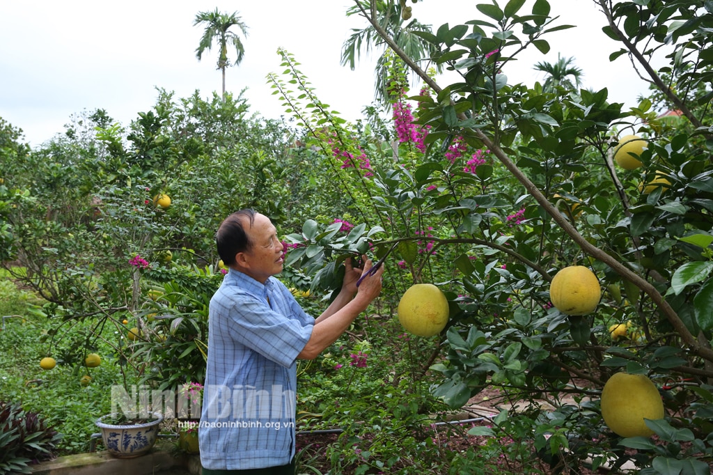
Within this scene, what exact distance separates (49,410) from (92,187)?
174cm

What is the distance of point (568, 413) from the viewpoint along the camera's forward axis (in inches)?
81.6

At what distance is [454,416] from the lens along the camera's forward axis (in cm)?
324

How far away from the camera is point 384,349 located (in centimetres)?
278

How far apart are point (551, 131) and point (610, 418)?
74cm

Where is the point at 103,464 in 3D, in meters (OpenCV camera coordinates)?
(-1.42, 1.27, 3.19)

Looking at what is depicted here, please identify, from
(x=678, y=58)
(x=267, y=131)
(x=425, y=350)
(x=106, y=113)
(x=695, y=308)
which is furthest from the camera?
(x=267, y=131)

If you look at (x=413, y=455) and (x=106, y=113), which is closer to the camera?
(x=413, y=455)

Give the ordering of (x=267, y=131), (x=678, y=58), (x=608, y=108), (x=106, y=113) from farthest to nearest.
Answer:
1. (x=267, y=131)
2. (x=106, y=113)
3. (x=678, y=58)
4. (x=608, y=108)

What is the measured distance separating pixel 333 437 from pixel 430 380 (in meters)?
1.17

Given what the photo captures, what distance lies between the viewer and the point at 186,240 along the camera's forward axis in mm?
4938

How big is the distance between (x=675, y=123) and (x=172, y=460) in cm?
462

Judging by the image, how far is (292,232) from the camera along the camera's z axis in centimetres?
395

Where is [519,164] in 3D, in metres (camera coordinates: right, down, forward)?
(0.47, -0.21, 1.66)

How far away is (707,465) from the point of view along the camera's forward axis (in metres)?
1.20

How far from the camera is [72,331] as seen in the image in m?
6.62

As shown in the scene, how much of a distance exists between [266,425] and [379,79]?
1458cm

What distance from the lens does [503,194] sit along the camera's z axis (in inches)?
71.7

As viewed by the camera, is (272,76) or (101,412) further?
(101,412)

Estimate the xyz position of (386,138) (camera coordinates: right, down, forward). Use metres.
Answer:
(0.31, -1.05, 6.00)

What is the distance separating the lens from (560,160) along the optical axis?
1634 mm

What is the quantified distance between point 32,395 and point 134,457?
161 centimetres

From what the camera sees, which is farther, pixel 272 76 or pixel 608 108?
pixel 272 76
